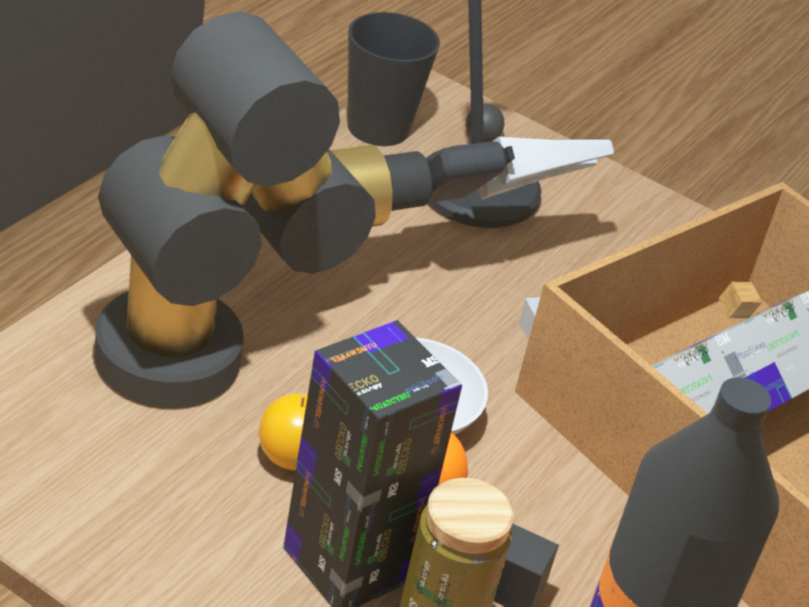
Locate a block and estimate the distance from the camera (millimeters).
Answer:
(740,299), 1396 millimeters

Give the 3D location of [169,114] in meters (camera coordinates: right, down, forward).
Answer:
(-0.429, -0.346, 2.974)

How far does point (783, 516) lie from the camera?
1.179m

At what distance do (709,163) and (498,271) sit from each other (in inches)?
70.74

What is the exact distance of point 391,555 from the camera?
1162 mm

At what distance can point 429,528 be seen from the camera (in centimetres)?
109.9

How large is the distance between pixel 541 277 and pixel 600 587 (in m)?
0.501

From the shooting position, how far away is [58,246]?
8.890ft

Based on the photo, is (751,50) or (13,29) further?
(751,50)

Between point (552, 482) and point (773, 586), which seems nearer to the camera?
point (773, 586)

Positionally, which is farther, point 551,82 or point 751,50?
point 751,50

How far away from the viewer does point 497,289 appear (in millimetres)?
1485

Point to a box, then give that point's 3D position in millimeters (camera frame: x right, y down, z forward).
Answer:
(368, 461), at (-24, 104, 1070)

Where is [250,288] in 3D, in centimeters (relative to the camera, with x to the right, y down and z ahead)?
(-13.6, -1.3, 143.2)

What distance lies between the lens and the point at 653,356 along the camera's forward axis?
4.731ft

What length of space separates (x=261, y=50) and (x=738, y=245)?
517mm

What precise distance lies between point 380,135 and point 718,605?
0.744 m

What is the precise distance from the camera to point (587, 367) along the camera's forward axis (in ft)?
4.257

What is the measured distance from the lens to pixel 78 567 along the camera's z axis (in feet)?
3.830
